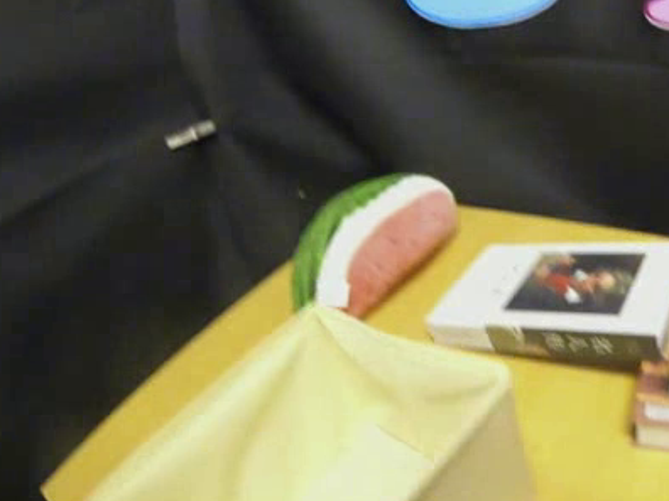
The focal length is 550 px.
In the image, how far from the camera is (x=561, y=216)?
0.840 metres

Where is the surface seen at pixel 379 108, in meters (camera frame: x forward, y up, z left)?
(0.941, 0.278, -0.059)

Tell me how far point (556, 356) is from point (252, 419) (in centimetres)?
32.0

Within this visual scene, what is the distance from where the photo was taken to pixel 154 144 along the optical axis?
116.6 centimetres

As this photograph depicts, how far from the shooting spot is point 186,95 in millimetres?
1194

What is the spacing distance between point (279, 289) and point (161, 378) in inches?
9.83

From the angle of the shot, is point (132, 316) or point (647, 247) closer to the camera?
point (647, 247)

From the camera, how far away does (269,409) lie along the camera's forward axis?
43.5 centimetres

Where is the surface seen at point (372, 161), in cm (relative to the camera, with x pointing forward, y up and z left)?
(105.8, 19.3, -6.3)

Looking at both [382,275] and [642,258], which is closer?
[642,258]

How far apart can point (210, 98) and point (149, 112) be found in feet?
0.485

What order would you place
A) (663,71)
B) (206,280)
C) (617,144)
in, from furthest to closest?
(206,280) → (617,144) → (663,71)

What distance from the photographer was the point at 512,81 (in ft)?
2.586

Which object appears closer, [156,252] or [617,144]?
[617,144]

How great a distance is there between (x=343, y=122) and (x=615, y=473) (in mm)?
846

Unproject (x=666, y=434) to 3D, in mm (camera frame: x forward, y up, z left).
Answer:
(368, -173, -264)

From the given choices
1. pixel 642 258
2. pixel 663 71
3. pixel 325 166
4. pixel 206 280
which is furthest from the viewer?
pixel 206 280

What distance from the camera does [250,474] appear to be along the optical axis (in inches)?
17.01

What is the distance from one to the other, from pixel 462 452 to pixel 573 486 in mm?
174

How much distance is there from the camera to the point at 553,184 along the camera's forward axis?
32.59 inches

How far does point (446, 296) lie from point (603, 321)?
0.707 ft

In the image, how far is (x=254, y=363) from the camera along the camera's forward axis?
423 mm

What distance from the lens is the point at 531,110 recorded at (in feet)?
2.600
